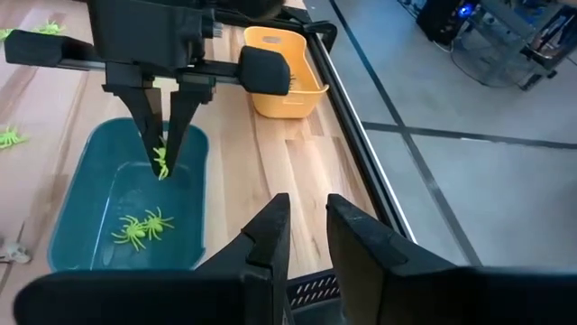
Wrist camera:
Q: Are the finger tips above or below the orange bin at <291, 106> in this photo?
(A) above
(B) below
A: B
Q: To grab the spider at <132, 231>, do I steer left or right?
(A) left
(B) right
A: A
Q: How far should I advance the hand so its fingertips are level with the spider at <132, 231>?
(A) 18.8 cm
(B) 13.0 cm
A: B
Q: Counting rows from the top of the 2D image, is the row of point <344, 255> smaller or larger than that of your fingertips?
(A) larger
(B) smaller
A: A
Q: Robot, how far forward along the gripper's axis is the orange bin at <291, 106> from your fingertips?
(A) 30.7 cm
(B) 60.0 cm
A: A
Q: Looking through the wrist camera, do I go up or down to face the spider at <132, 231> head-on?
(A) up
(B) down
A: B
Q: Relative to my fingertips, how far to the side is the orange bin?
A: left by 0.4 cm
